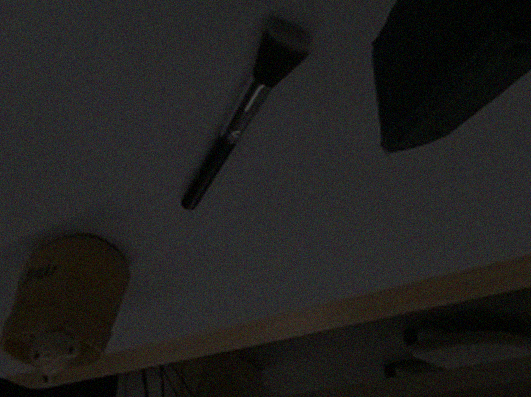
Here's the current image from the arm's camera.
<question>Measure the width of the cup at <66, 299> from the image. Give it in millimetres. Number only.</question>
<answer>73</answer>
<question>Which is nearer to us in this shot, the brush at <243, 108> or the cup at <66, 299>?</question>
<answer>brush</answer>
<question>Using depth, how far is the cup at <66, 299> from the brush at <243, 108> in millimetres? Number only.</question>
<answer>188</answer>
